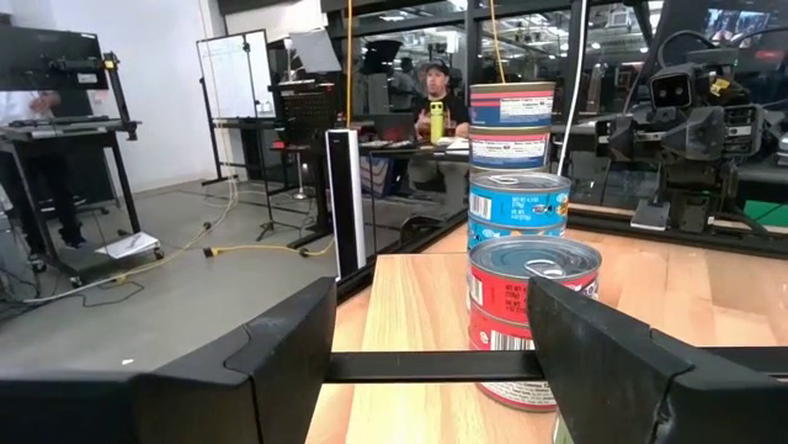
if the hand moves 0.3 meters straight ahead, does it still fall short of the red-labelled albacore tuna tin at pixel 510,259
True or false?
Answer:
False.
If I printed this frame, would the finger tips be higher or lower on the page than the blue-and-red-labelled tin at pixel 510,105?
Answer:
In the frame, the finger tips appear lower than the blue-and-red-labelled tin at pixel 510,105.
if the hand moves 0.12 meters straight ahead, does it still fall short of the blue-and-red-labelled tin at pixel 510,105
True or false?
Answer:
True.
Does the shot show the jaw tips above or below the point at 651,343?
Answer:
The jaw tips appear above the point at 651,343 in the shot.
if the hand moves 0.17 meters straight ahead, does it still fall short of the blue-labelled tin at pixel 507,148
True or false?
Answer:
True.
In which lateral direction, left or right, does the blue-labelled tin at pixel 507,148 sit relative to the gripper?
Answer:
The answer is right.
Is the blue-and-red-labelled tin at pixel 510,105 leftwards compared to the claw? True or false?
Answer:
False.
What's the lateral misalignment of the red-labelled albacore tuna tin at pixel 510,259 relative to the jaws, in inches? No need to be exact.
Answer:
My estimate is 3 inches right.
